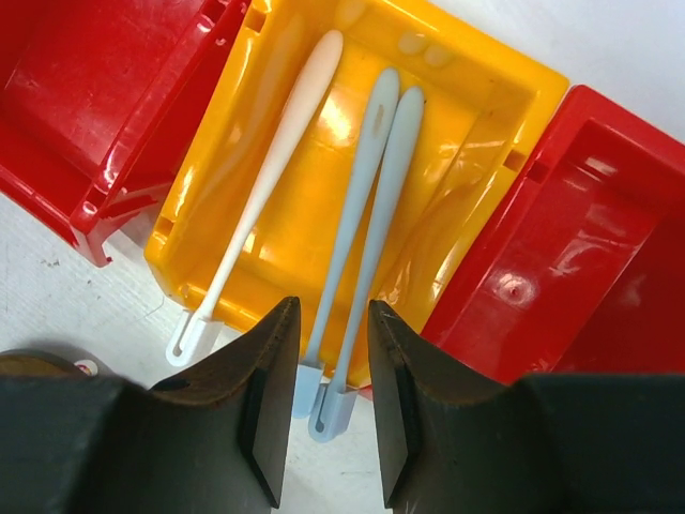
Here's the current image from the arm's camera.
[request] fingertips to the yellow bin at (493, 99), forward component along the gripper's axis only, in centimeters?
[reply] 9.0
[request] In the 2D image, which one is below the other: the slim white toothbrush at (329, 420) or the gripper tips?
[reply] The slim white toothbrush at (329, 420)
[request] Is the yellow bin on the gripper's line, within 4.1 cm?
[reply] No
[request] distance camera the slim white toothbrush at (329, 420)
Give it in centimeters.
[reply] 20.8
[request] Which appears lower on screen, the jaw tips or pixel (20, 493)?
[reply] Pixel (20, 493)
